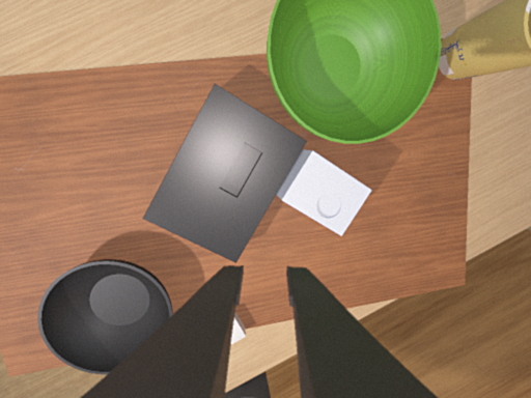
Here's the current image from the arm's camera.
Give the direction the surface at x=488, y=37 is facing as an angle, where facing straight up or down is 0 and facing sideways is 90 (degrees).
87 deg
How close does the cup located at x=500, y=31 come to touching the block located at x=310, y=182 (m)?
0.19 metres
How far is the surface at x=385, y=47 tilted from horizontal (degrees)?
43 deg
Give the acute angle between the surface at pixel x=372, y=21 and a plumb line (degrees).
46 deg
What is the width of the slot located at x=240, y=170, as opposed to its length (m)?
0.02 metres
